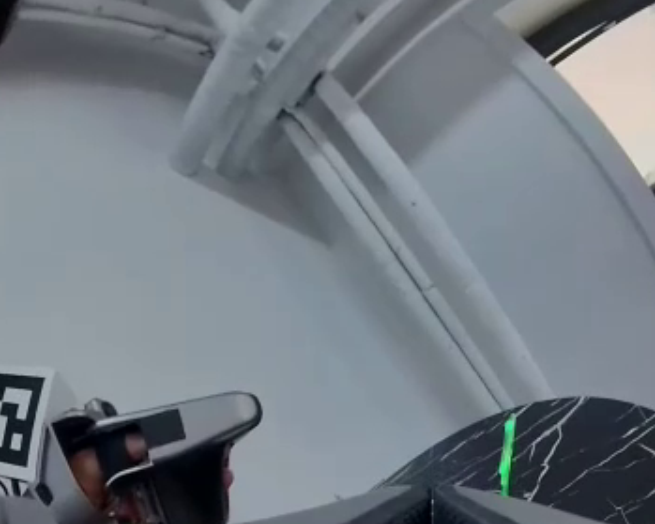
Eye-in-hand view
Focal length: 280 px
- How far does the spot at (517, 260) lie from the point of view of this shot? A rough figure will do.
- 35 inches or so.
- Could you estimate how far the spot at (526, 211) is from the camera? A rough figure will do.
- 34 inches from the camera.
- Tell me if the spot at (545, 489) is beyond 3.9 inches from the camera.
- Yes
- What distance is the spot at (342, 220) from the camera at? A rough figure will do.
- It's 53 inches away.
